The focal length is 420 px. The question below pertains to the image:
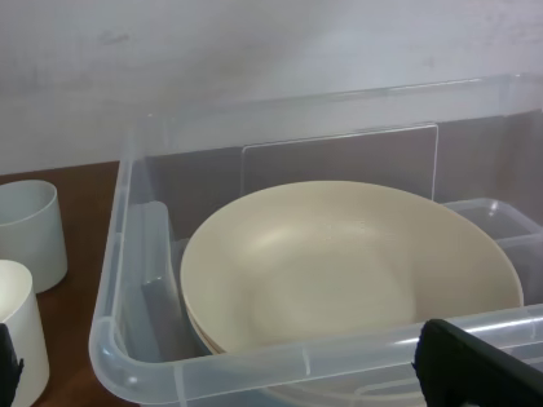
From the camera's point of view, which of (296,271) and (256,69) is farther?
(256,69)

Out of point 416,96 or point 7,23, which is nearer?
point 416,96

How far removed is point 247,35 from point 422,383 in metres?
0.543

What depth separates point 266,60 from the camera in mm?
589

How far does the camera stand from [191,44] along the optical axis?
55.5 cm

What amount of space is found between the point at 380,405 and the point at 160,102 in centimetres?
49.6

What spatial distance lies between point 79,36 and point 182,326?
1.383 ft

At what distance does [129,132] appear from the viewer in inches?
12.78

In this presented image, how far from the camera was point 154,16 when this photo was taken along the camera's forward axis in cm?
52.7

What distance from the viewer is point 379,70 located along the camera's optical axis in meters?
0.634

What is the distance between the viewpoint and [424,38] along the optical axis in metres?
0.626

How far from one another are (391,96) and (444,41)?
12.31 inches

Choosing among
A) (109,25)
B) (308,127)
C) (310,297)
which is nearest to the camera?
(310,297)

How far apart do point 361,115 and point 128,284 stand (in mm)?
280

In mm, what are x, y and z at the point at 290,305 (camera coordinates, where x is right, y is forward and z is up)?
(13, 313, -75)

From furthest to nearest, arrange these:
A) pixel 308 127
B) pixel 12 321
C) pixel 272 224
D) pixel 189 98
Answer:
pixel 189 98
pixel 308 127
pixel 272 224
pixel 12 321

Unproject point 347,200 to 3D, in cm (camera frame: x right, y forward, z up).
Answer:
(6.2, 36.3, 0.2)

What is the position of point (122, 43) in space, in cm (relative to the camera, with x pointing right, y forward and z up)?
(-19.8, 53.3, 21.3)

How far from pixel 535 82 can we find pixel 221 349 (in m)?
0.379

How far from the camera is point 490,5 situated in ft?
2.056

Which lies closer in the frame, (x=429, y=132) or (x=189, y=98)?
(x=429, y=132)

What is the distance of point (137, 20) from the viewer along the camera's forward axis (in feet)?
1.720

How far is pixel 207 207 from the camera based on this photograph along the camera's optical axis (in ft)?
1.318
